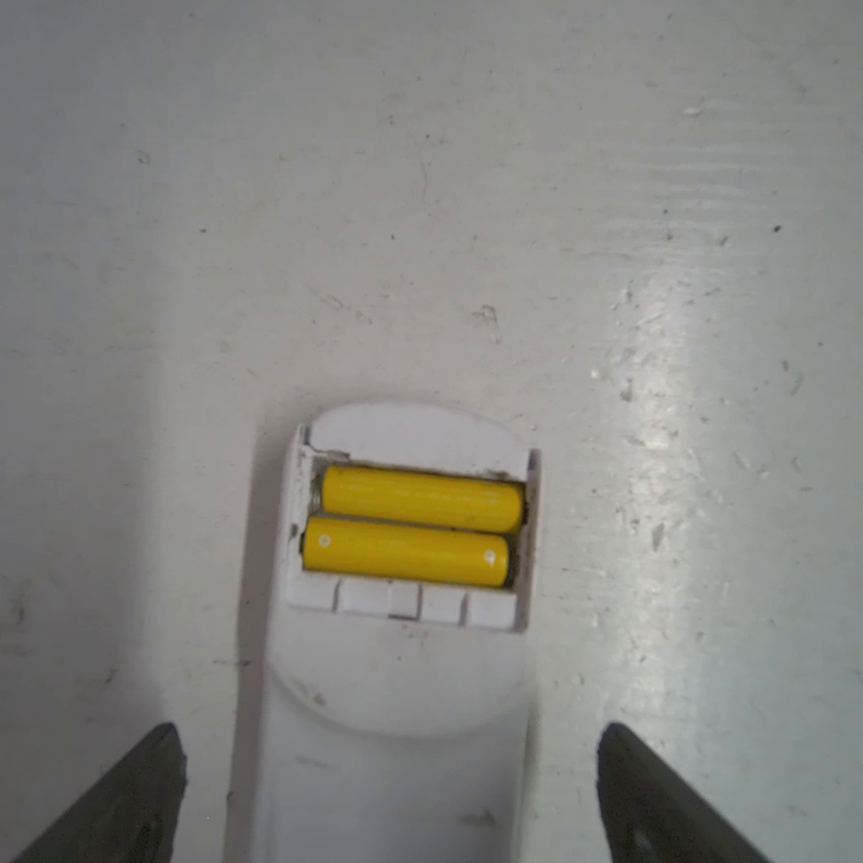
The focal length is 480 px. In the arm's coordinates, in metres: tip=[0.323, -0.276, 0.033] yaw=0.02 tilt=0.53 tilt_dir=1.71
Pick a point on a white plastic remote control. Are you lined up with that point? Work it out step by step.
White plastic remote control: pixel (393, 749)
Where the gripper would land: (382, 740)
Error right in the image ~ 0.002 m
Error up in the image ~ -0.002 m
Image right, in the arm's axes = (cos(yaw), sin(yaw)) = (cos(0.02), sin(0.02)) = (1.000, 0.020)
Image up, in the arm's axes = (-sin(yaw), cos(yaw)) = (-0.020, 1.000)
Move = error right * image right + error up * image up = 0.002 * (1.000, 0.020) + (-0.002) * (-0.020, 1.000) = (0.002, -0.002) m
Target = tip + move = (0.323, -0.276) + (0.002, -0.002) = (0.325, -0.278) m
Distance to move = sqrt(0.002**2 + (-0.002)**2) = 0.003 m
Lined up (within 0.02 m)? 0.003 < 0.02, so yes
